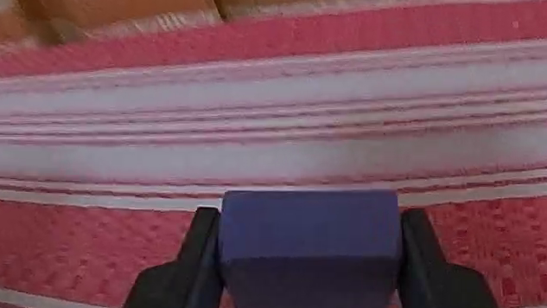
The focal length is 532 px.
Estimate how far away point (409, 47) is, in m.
0.30
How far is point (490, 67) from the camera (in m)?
0.28
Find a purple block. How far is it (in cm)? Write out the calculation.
Position in the image: (307, 254)
Edge pixels: (219, 257), (401, 257)
Apparent span = 401 - 219 = 182 px
Actual span ≈ 3.6 cm
Distance from the camera = focal length · actual span / apparent span = 532 · 3.6 / 182 = 10.5 cm
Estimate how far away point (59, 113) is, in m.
0.30
